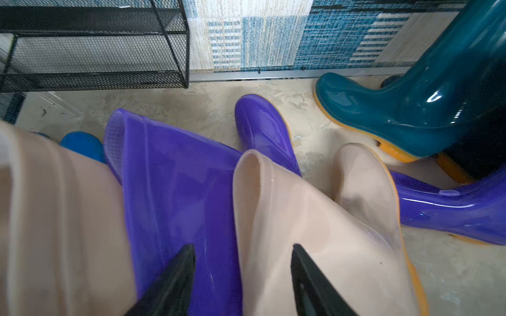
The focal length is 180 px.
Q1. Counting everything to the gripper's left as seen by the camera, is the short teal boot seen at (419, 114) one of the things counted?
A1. no

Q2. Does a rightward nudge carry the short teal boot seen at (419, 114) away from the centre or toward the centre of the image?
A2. away from the centre

